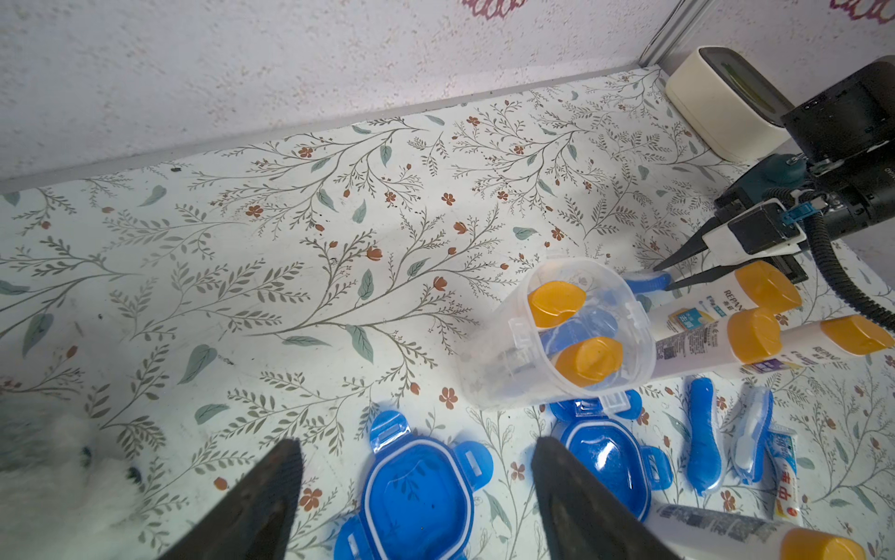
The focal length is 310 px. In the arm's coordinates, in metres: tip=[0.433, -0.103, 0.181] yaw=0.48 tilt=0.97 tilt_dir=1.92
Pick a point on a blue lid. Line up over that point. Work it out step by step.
Blue lid: at (424, 479)
Spot straight below the gripper: (386, 454)
Gap right in the picture ≈ 0.031 m
Gap up in the picture ≈ -0.016 m
Picture right, in the arm's axes = (cos(yaw), sin(yaw)) = (cos(0.48), sin(0.48)) = (0.887, 0.462)
Picture up, in the arm's axes = (-sin(yaw), cos(yaw)) = (-0.462, 0.887)
Move = gap right · picture right + gap up · picture up = 0.031 · (0.887, 0.462) + (-0.016) · (-0.462, 0.887) = (0.035, 0.000) m
Goal = tip + move = (0.433, -0.103) + (0.035, 0.000) = (0.468, -0.103) m
Distance to move = √(0.035² + 0.000²) = 0.035 m
Lined up before the move (within 0.02 m)? 0.035 ≥ 0.02, so no
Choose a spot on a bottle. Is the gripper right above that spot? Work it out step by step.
Bottle: at (756, 284)
Spot straight below the gripper: (386, 454)
Gap right in the picture ≈ 0.298 m
Gap up in the picture ≈ 0.115 m
Picture right, in the arm's axes = (cos(yaw), sin(yaw)) = (cos(0.48), sin(0.48)) = (0.887, 0.462)
Picture up, in the arm's axes = (-sin(yaw), cos(yaw)) = (-0.462, 0.887)
Move = gap right · picture right + gap up · picture up = 0.298 · (0.887, 0.462) + 0.115 · (-0.462, 0.887) = (0.211, 0.240) m
Goal = tip + move = (0.433, -0.103) + (0.211, 0.240) = (0.644, 0.137) m
Distance to move = √(0.211² + 0.240²) = 0.320 m
Lined up (within 0.02 m)? 0.320 ≥ 0.02, so no
